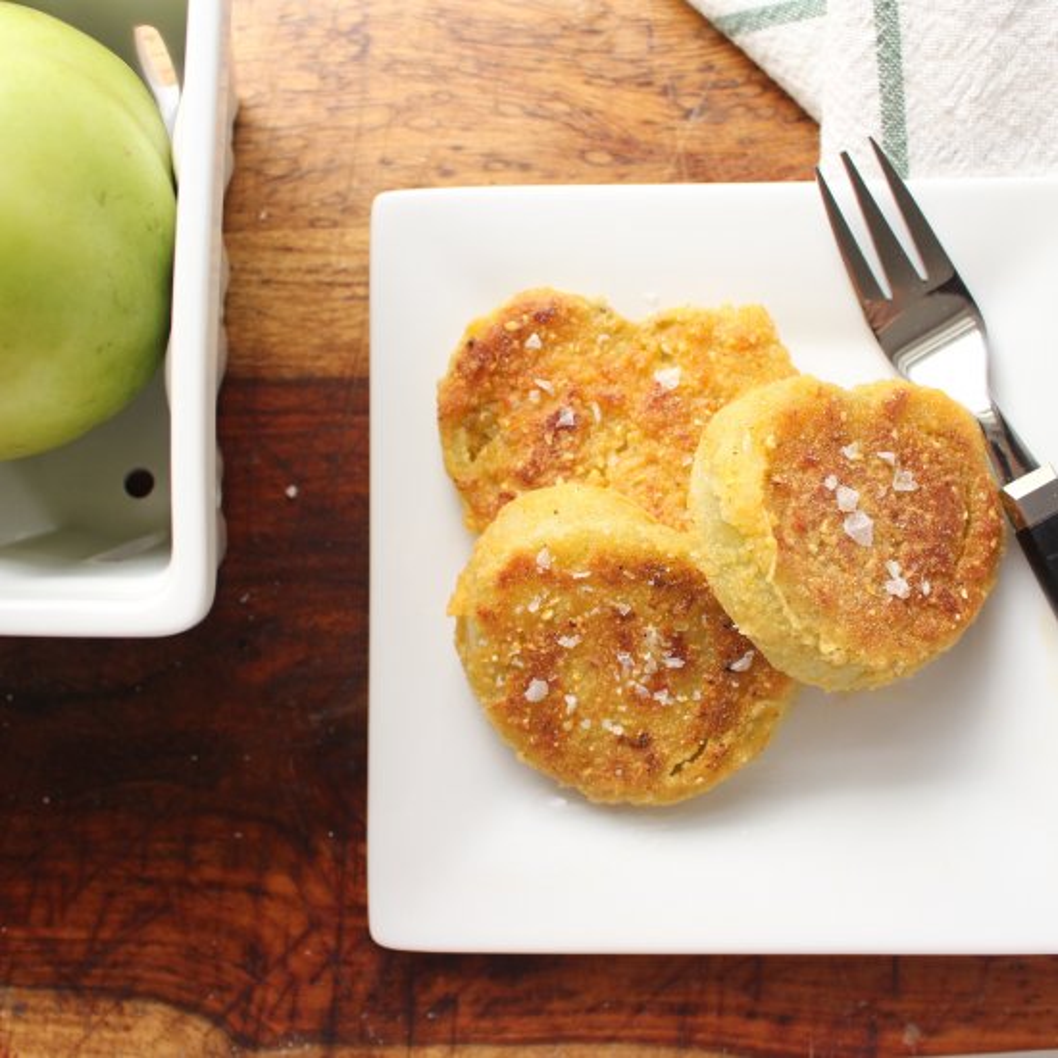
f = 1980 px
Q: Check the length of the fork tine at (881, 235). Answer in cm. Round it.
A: 4 cm
